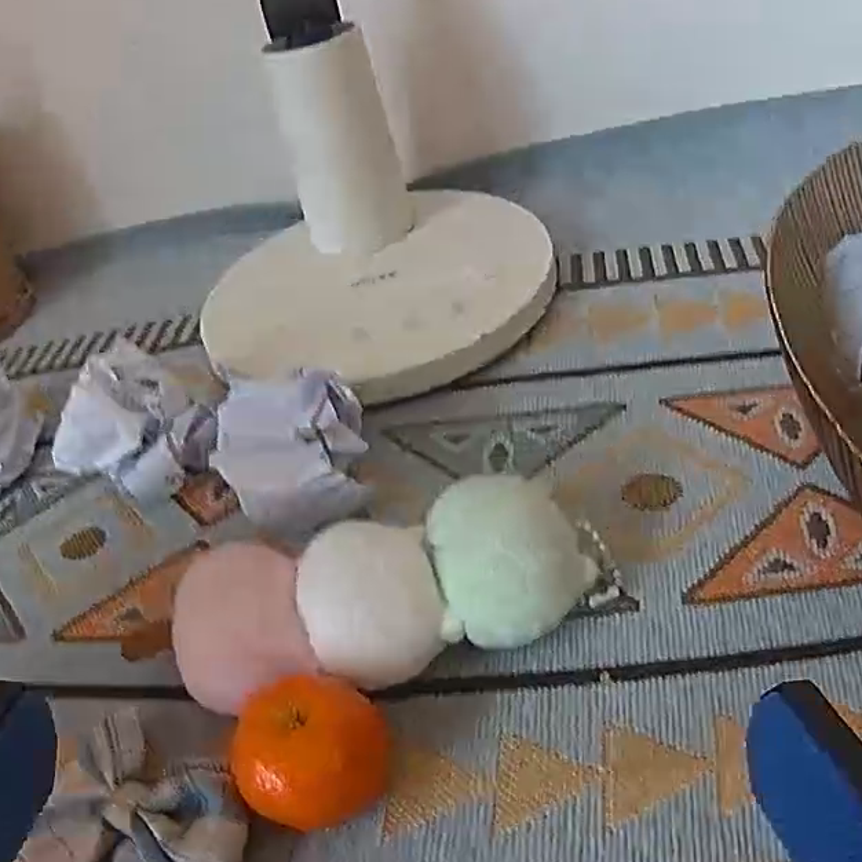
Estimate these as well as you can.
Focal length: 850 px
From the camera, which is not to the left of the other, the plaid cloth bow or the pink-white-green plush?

the pink-white-green plush

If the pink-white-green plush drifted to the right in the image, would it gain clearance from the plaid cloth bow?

yes

